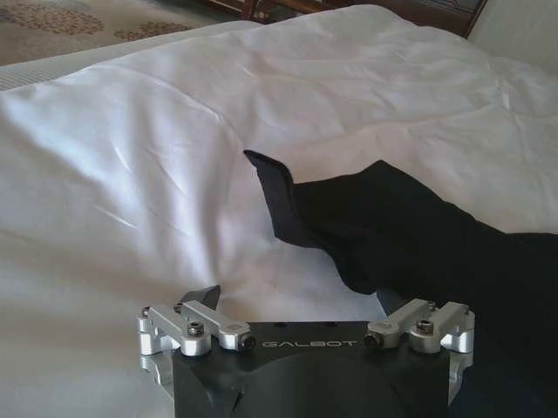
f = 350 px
Pixel (316, 100) appears at a camera distance of thirty-nine centimetres.
Of pixel (507, 221) and pixel (105, 117), the camera is farther from pixel (507, 221).
The estimated depth of pixel (121, 308) from the camera is seventeen centimetres.
